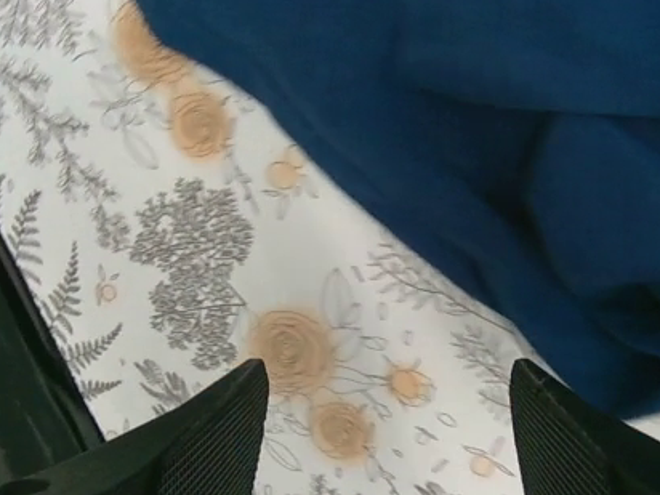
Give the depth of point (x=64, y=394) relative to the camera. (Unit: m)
0.318 metres
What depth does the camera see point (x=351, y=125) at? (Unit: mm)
234 millimetres
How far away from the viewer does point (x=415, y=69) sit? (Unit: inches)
8.2 inches
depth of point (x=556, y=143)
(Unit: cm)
18.5 centimetres
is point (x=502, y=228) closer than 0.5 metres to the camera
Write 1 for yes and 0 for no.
1
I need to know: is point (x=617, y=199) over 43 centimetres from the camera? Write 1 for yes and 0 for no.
0
